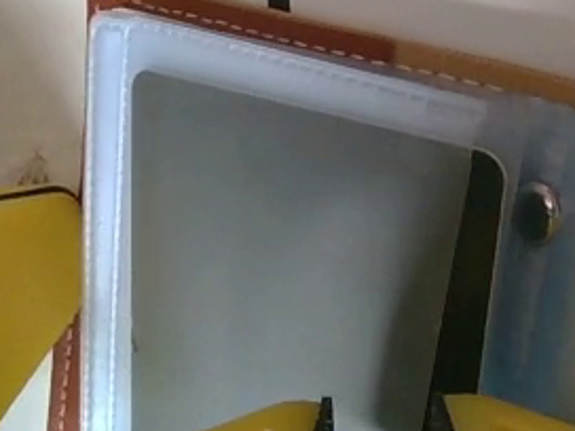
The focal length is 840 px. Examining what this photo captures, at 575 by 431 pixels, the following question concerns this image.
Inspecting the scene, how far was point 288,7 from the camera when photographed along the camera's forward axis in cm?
11.1

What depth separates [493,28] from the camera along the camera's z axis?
3.62 inches

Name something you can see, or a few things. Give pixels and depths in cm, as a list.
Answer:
- thin pale grey card (292, 252): 11.0 cm

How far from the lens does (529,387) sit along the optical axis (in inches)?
3.74

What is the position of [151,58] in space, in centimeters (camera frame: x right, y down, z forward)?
(-1.9, -2.2, 11.7)

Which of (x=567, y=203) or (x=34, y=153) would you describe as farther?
(x=34, y=153)

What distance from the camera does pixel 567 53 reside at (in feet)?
0.286

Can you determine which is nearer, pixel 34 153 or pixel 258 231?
pixel 258 231

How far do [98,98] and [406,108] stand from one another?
0.049 meters

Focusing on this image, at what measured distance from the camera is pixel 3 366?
0.129 m

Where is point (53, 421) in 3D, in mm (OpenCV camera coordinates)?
(-43, 38, 165)

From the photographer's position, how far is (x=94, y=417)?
0.147 meters

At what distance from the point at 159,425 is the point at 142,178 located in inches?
1.60

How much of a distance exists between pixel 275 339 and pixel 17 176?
75 mm

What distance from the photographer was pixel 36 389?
0.596ft

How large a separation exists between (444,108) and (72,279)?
0.077m

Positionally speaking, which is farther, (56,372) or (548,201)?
(56,372)

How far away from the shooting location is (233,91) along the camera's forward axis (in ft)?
0.358
